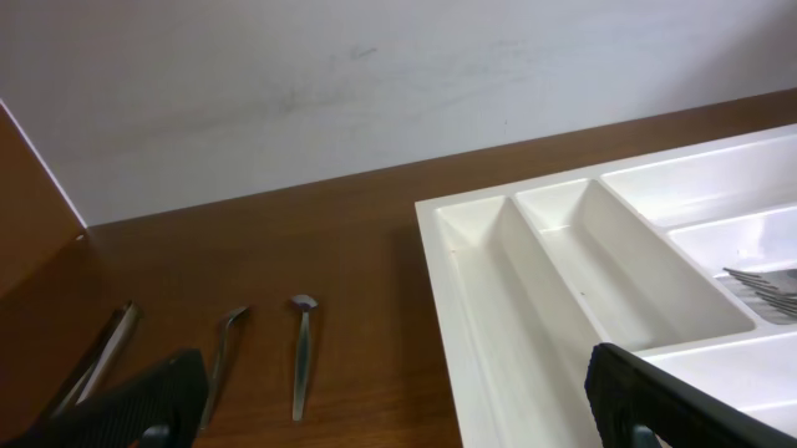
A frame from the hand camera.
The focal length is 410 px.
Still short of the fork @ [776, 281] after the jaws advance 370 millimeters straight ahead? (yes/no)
no
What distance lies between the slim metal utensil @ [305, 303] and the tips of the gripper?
309 millimeters
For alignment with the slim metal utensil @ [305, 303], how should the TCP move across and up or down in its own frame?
91 millimeters to the left, then 166 millimeters down
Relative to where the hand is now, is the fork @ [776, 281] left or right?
right
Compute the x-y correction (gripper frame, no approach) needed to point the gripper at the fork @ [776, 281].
284 millimeters to the right, then 99 millimeters down
